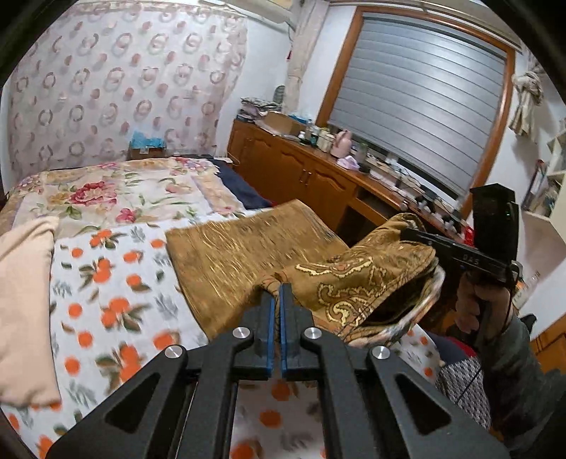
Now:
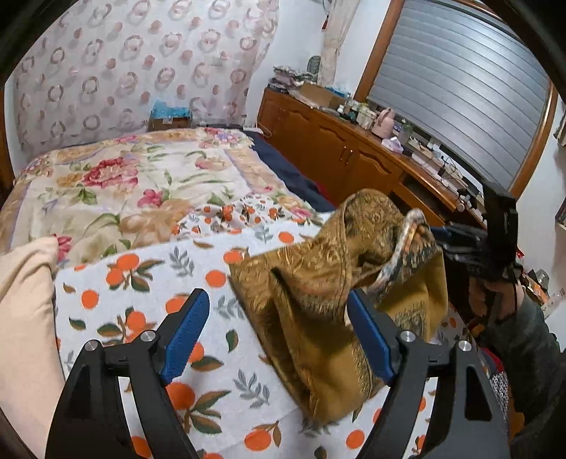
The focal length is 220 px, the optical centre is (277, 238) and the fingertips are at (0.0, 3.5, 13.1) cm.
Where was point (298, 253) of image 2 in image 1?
[212, 229]
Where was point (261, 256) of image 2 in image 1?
[186, 228]
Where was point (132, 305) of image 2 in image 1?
[103, 255]
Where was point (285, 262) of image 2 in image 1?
[202, 233]
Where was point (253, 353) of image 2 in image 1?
[171, 285]
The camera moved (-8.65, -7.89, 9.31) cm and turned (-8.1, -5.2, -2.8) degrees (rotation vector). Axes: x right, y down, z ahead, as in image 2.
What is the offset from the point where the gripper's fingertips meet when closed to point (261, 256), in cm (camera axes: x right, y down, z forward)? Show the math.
In image 1: (186, 228)
Lens distortion: small
With the camera's turn undone = (186, 228) rotated by (8.1, 5.2, 2.8) degrees = (209, 193)
Shift in y = 193 − 256 = -63 px
Pixels from centre = 193 − 238 = -45 px
Depth = (focal length × move down − pixels from centre × move ahead) / shift = (220 × (-7.89) − (-45) × 9.31) / (-63) = (-1735.8 − (-418.95)) / (-63) = -1316.85 / (-63) = 20.9 cm
Right of the camera = (x − centre x) × depth / focal length = (261 − 277) × 20.9 / 220 = -1.5 cm
Down from the camera = (y − centre y) × depth / focal length = (256 − 238) × 20.9 / 220 = 1.7 cm
From the fingertips = (right, down, depth) − fingertips = (-1.5, 1.7, 20.9) − (0.0, 3.5, 13.1) = (-1.5, -1.8, 7.8) cm
Between the fingers? no
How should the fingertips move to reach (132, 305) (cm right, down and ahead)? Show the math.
In image 1: (103, 255)
Lens distortion: too large to triangulate
Depth by eye ≈ 15.5 cm
Right of the camera ≈ -12.7 cm
Down from the camera ≈ 5.9 cm
From the fingertips = (right, down, depth) − fingertips = (-12.7, 5.9, 15.5) − (0.0, 3.5, 13.1) = (-12.7, 2.4, 2.4) cm
Between the fingers? no
